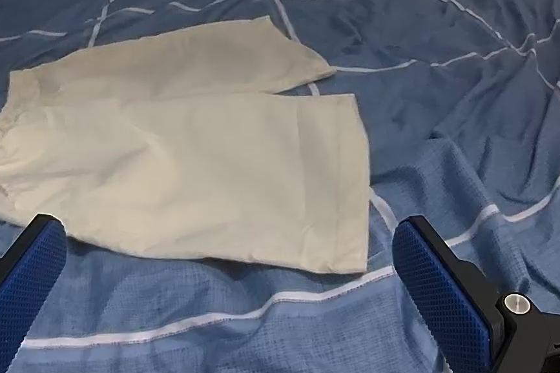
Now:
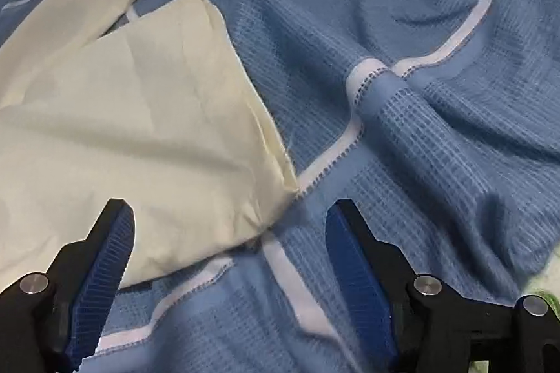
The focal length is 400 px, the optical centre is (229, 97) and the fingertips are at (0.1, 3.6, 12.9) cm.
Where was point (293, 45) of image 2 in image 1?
[458, 180]
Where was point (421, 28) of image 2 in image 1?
[507, 201]
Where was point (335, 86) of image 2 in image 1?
[473, 209]
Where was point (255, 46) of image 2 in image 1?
[433, 171]
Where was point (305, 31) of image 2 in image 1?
[469, 177]
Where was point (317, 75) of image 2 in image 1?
[464, 200]
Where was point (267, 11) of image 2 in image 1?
[449, 156]
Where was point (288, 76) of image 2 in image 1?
[443, 194]
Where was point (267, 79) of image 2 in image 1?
[431, 190]
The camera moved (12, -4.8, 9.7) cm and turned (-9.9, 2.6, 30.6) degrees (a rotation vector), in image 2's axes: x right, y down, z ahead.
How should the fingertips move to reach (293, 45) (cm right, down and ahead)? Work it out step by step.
Match in image 1: (458, 180)
Lens distortion: too large to triangulate
Depth ≈ 15.0 cm
Right of the camera = (x - centre x) · depth / focal length = (293 - 229) · 15.0 / 400 = 2.4 cm
Down from the camera = (y - centre y) · depth / focal length = (45 - 97) · 15.0 / 400 = -1.9 cm
Offset = (right, down, depth) - fingertips = (2.4, -1.9, 15.0) - (0.1, 3.6, 12.9) = (2.3, -5.5, 2.1) cm
Would closing now pinch that exact spot? no
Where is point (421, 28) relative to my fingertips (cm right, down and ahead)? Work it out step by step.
Match in image 1: (507, 201)
Lens distortion: too large to triangulate
Depth ≈ 16.0 cm
Right of the camera ≈ 8.4 cm
Down from the camera ≈ -3.1 cm
Offset = (right, down, depth) - fingertips = (8.4, -3.1, 16.0) - (0.1, 3.6, 12.9) = (8.3, -6.7, 3.1) cm
Would closing now pinch that exact spot? no
